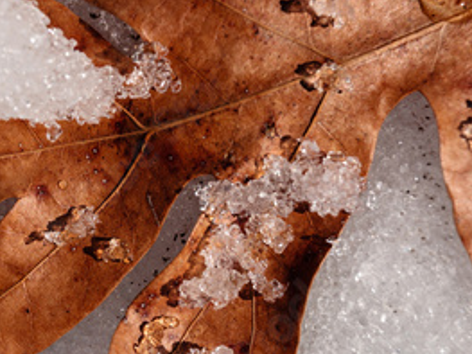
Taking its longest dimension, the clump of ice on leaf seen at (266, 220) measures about 2.7 cm.
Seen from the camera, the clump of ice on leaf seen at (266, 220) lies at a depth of 8.6 cm.
